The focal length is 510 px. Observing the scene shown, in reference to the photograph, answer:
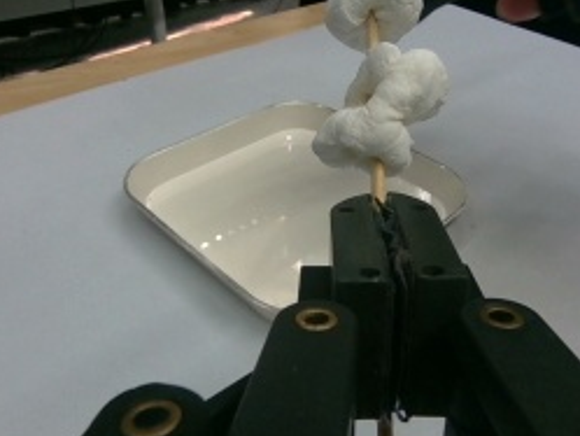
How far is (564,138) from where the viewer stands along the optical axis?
36.4cm

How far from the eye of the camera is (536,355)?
0.061 meters

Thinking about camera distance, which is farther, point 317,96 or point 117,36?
point 117,36

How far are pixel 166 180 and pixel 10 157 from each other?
0.105m

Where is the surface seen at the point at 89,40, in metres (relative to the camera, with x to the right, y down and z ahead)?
(-0.775, -0.689, 2.036)

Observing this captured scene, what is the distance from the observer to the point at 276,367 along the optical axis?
0.062 m

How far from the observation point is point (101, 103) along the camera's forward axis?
0.385 metres

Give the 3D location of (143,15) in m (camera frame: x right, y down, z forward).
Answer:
(-0.604, -0.841, 2.154)

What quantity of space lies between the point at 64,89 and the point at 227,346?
0.320 m

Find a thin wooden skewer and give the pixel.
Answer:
(376, 180)

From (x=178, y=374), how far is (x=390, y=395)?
14.8 cm

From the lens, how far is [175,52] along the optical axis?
1.666 feet

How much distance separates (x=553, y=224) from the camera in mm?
286

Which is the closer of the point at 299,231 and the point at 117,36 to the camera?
the point at 299,231

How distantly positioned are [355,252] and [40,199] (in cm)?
26.1

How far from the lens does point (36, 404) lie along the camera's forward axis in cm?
20.1

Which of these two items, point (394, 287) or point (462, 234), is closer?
point (394, 287)

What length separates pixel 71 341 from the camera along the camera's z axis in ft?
0.732
